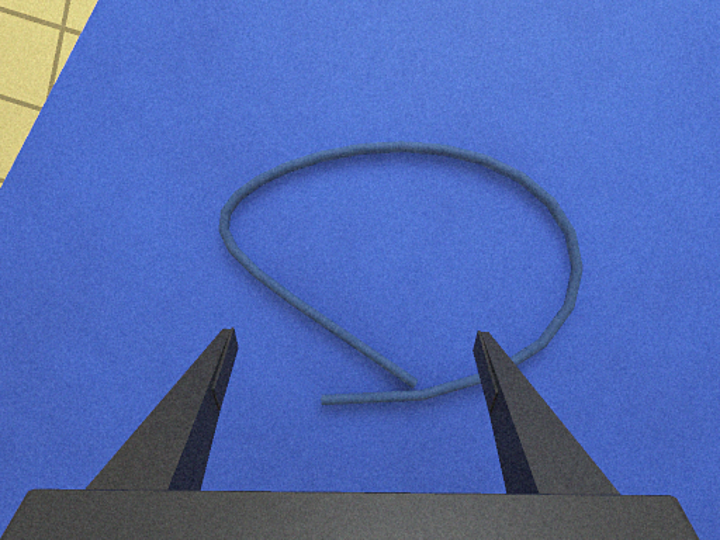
I want to know how far the spot at (546,269) is from the camera. Round it. 7 inches
How far from the camera would you say the spot at (395,404) is? Round it. 8 inches
Where along the depth axis is the spot at (601,172), counting from the camera? Round it. 7 inches
Depth to the spot at (10,117), please. Round it. 7 inches
How far do you reckon the spot at (395,404) is from the spot at (546,269)? Round it. 3 inches
